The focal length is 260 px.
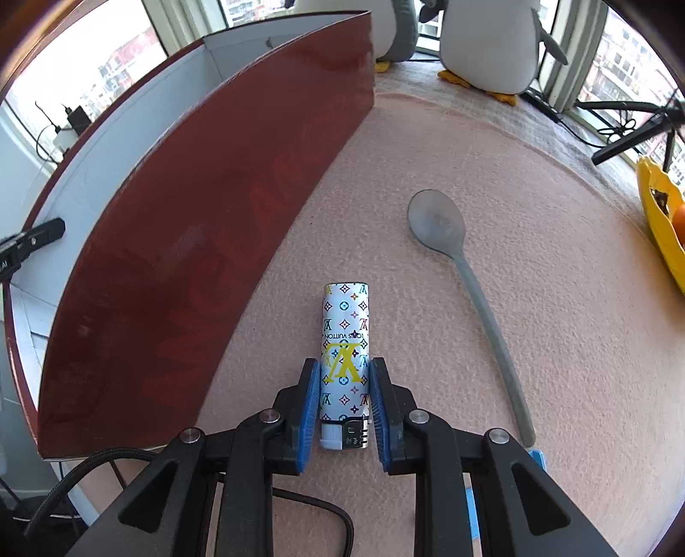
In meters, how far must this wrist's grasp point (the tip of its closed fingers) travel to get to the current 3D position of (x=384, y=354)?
0.02

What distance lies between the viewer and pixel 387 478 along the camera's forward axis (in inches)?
4.40

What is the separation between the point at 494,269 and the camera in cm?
14.3

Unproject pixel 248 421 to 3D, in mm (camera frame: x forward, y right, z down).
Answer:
(74, -30, 39)

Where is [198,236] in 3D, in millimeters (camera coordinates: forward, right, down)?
(95, -60, -25)

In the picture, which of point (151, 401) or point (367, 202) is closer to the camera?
point (151, 401)

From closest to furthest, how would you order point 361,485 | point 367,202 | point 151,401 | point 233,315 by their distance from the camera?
point 151,401 → point 361,485 → point 233,315 → point 367,202

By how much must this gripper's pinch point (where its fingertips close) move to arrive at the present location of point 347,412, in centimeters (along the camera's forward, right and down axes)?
(-1.7, 0.1, 1.6)

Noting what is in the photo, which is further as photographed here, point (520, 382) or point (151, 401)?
point (520, 382)

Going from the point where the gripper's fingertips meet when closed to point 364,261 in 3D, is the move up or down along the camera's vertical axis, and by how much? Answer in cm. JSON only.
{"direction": "up", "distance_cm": 5.8}

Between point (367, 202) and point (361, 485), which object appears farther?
point (367, 202)

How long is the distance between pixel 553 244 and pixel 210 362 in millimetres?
238

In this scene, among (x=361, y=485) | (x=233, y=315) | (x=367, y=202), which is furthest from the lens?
(x=367, y=202)

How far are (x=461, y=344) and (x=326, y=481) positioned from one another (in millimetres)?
102

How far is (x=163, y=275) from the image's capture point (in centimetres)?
8.3

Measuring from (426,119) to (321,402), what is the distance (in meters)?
0.24

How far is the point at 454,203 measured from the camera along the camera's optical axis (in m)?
0.16

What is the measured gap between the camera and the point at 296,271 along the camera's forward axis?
0.15 metres

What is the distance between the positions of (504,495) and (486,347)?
0.322 feet

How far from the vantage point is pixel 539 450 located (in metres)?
0.10

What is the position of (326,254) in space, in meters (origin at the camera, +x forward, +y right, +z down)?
(0.154, -0.010, -0.025)

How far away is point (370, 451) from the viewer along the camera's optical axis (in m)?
0.12

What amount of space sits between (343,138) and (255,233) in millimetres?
108

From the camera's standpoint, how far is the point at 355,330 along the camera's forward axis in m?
0.13

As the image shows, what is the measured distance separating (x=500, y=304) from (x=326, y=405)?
0.11m

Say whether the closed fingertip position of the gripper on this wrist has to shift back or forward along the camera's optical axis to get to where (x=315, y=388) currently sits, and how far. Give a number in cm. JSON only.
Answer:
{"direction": "back", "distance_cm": 2.6}

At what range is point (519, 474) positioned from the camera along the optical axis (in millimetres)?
49
